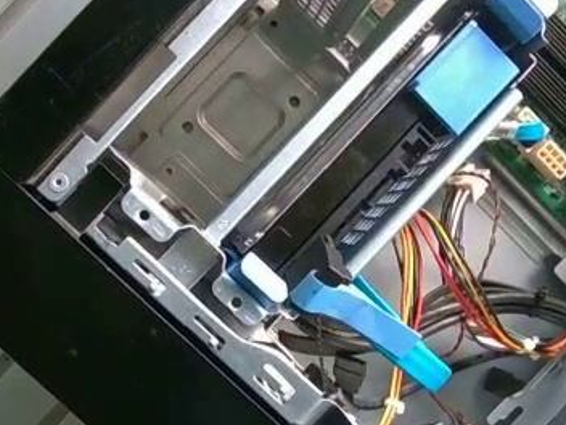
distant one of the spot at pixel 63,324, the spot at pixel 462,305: The spot at pixel 462,305.
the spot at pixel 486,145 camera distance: 34.9 cm.
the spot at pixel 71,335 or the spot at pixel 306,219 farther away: The spot at pixel 306,219.
